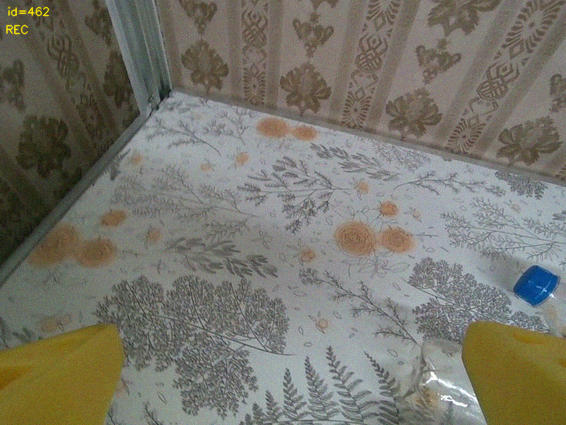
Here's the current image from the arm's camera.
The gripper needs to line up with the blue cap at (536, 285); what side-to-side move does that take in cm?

Right 19.7cm

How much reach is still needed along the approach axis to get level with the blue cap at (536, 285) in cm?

Approx. 15.1cm

